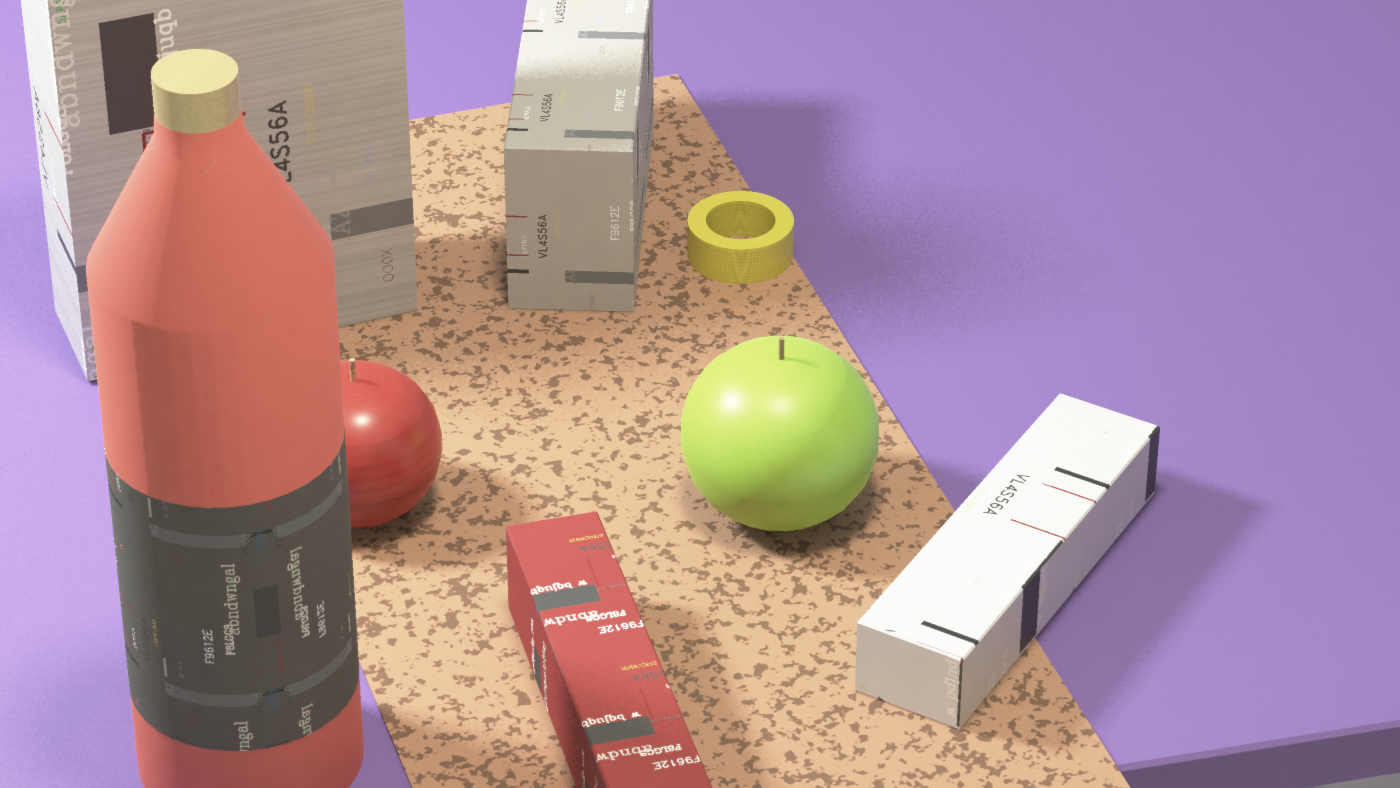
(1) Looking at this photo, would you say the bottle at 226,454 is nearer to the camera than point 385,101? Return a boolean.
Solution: True
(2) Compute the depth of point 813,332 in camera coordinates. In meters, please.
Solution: Roughly 1.81 meters.
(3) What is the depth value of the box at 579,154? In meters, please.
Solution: About 1.78 meters from the camera.
